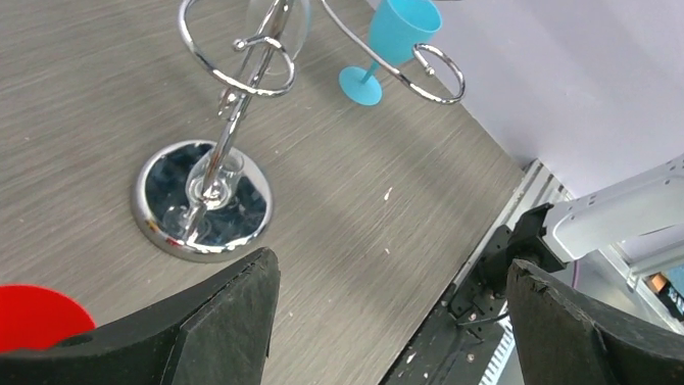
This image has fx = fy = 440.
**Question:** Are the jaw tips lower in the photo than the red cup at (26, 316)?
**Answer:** No.

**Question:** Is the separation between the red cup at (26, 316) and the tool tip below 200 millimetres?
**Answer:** No.

